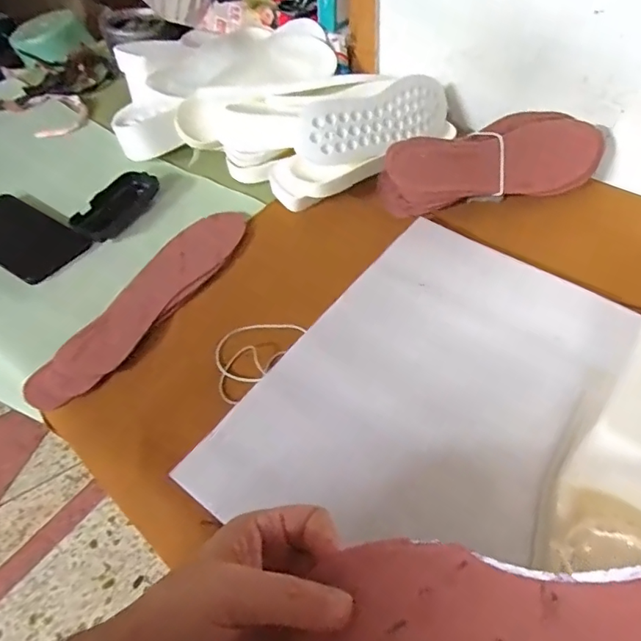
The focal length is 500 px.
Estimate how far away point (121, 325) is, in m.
0.515
